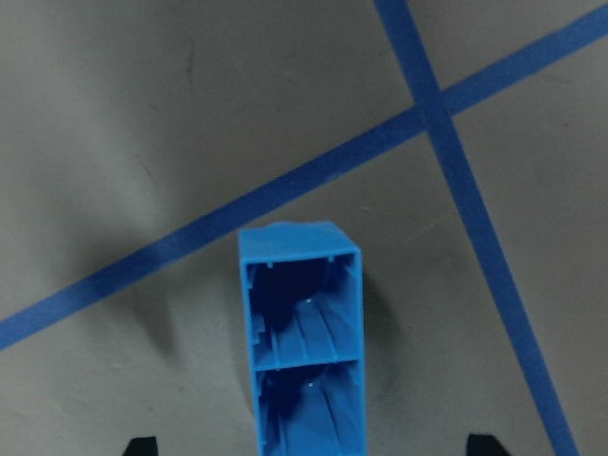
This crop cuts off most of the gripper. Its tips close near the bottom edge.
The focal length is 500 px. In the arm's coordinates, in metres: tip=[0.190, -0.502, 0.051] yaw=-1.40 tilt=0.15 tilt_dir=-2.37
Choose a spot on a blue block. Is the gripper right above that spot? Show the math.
Blue block: at (300, 268)
Spot straight below the gripper: (314, 443)
Gap right in the picture ≈ -0.001 m
Gap up in the picture ≈ 0.050 m
Picture right, in the arm's axes = (cos(yaw), sin(yaw)) = (cos(-1.40), sin(-1.40)) = (0.170, -0.985)
Picture up, in the arm's axes = (-sin(yaw), cos(yaw)) = (0.985, 0.170)
Move = gap right · picture right + gap up · picture up = -0.001 · (0.170, -0.985) + 0.050 · (0.985, 0.170) = (0.049, 0.009) m
Target = tip + move = (0.190, -0.502) + (0.049, 0.009) = (0.239, -0.493) m
Length of the move = √(0.049² + 0.009²) = 0.050 m
Lined up (within 0.02 m)? 0.050 ≥ 0.02, so no
